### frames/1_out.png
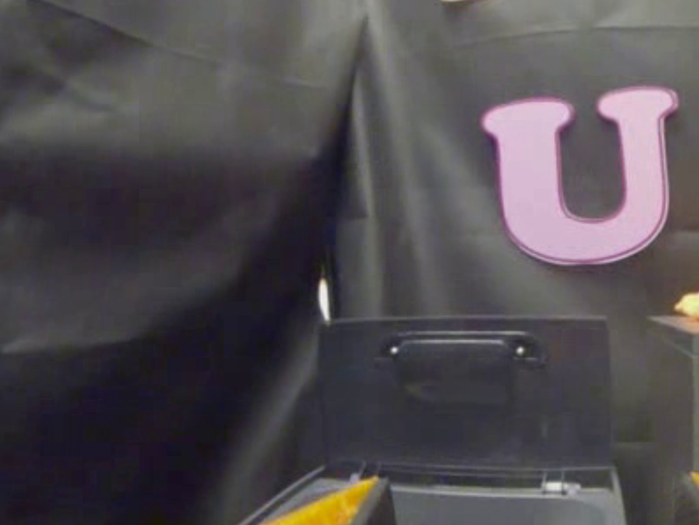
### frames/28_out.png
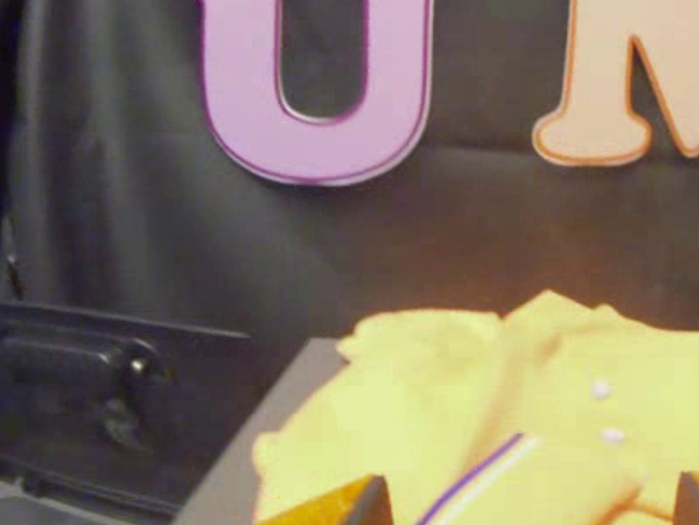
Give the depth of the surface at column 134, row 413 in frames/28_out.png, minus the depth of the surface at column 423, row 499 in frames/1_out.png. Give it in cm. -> -16 centimetres.
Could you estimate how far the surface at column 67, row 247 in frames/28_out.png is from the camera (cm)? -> 65 centimetres.
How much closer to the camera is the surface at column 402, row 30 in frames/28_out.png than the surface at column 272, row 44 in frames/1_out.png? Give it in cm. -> 27 centimetres.
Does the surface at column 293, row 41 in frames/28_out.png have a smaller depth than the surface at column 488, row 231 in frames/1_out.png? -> Yes.
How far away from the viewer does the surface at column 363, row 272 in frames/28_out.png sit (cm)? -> 60 centimetres.
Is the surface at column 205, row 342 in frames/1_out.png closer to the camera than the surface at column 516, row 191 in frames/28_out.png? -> No.
